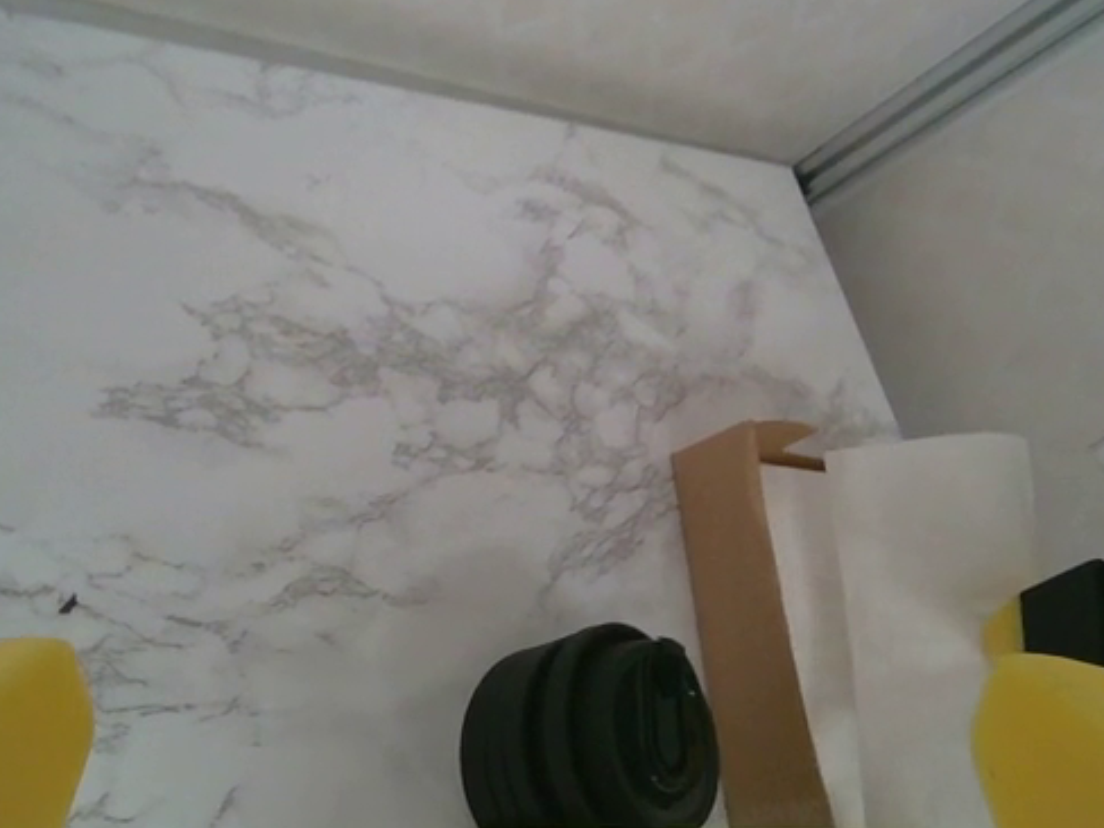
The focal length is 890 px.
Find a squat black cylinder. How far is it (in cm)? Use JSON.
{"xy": [596, 734], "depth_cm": 30.4}
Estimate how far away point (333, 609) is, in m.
0.33
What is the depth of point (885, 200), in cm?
73.4
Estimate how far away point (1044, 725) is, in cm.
8.3
